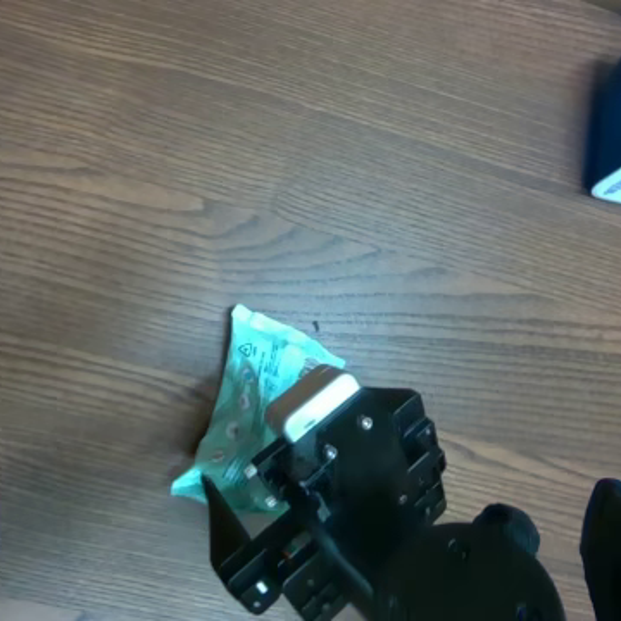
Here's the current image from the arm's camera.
(1) Project the fingertip-to-teal packet vector onto the approach axis: how long is it?
(1) 53cm (2) 25cm (3) 115cm (4) 249cm
Solution: 2
